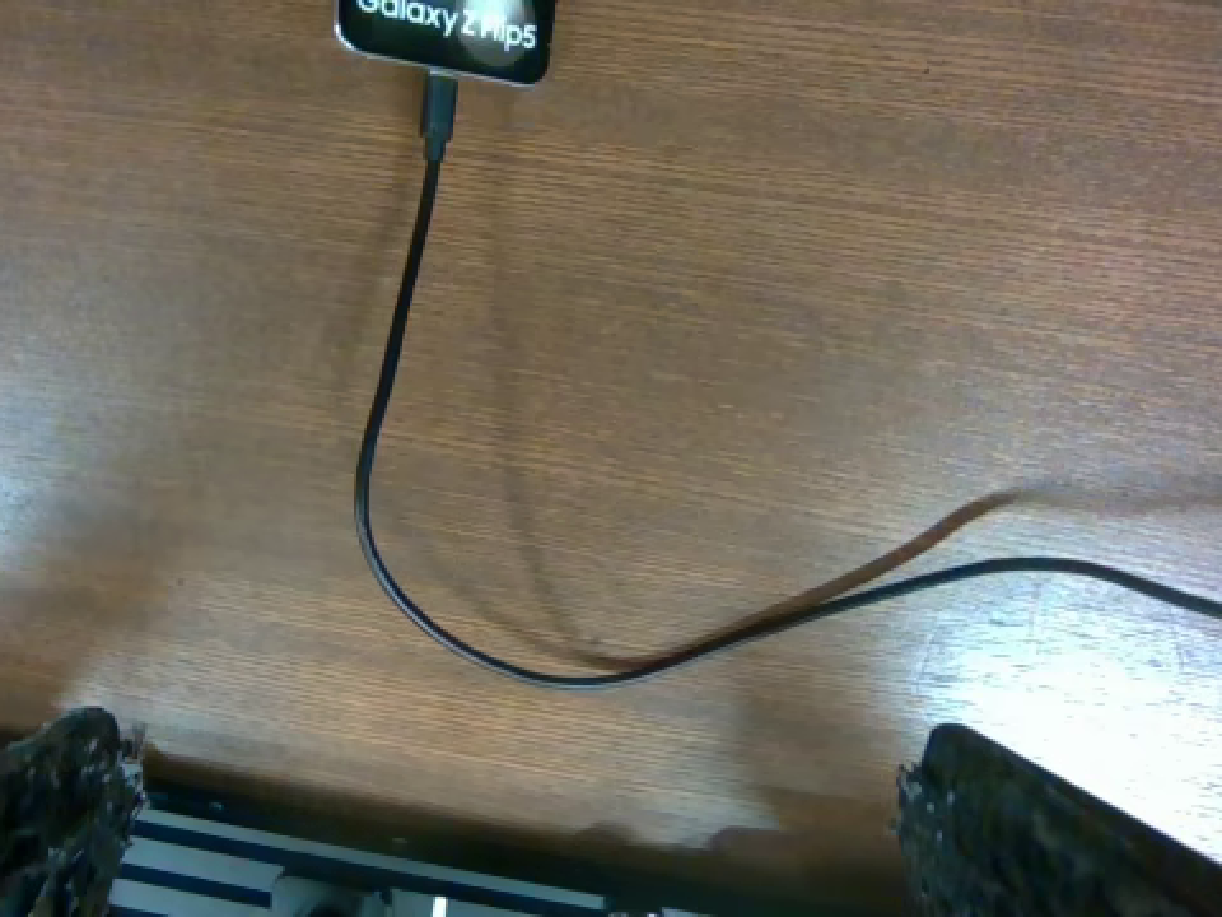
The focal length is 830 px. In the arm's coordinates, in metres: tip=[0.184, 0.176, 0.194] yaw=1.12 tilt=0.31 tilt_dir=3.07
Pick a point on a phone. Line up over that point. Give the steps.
Phone: at (459, 36)
Spot straight below the gripper: (597, 471)
Gap right in the picture ≈ -0.045 m
Gap up in the picture ≈ 0.141 m
Picture right, in the arm's axes = (cos(yaw), sin(yaw)) = (cos(1.12), sin(1.12)) = (0.436, 0.900)
Picture up, in the arm's axes = (-sin(yaw), cos(yaw)) = (-0.900, 0.436)
Move = gap right × picture right + gap up × picture up = -0.045 × (0.436, 0.900) + 0.141 × (-0.900, 0.436) = (-0.147, 0.021) m
Target = tip + move = (0.184, 0.176) + (-0.147, 0.021) = (0.037, 0.197) m
Length of the move = √((-0.147)² + 0.021²) = 0.148 m
Already lined up (within 0.02 m)? 0.148 ≥ 0.02, so no
